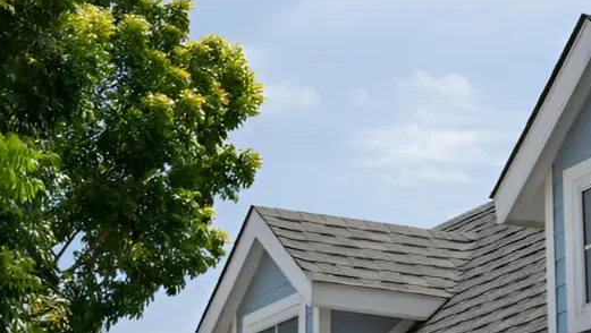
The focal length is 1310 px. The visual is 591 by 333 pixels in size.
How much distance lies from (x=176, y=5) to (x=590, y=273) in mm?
13907

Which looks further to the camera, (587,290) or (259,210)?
(259,210)

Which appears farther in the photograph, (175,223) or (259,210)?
(175,223)

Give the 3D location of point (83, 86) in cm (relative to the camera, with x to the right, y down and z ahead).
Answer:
(-220, -83, 1376)

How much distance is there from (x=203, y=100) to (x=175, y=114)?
1.56ft

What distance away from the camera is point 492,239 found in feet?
41.9

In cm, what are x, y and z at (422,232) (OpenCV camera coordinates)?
(128, 67, 1314)

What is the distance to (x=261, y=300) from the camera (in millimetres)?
12747

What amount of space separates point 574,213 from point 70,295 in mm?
11137

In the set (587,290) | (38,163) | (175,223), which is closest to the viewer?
(587,290)

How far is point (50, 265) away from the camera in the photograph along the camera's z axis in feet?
42.4

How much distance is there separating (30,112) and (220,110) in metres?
7.82

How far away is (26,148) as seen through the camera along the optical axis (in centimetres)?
1057

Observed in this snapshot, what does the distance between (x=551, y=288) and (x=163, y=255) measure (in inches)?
433

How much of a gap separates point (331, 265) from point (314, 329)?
589 millimetres

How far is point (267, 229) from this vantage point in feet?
41.0

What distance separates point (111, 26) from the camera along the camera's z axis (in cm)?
1792

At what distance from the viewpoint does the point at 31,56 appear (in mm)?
13596

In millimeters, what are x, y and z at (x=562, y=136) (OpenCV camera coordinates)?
(1929, -218, 9434)

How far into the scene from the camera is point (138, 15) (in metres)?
21.2

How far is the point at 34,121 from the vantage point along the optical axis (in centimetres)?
1346

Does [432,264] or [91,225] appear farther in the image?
[91,225]

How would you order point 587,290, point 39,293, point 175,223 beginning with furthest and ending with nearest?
point 175,223 > point 39,293 > point 587,290
